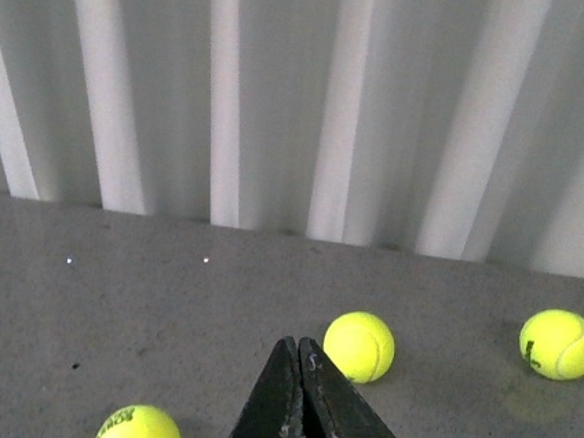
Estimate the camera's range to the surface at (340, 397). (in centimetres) 8.1 centimetres
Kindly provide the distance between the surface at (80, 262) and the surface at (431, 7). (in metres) 0.485 metres
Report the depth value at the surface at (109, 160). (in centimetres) 70.5 centimetres
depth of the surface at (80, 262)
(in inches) 25.4 inches
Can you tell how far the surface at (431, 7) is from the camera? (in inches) 23.3 inches
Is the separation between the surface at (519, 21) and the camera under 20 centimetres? no
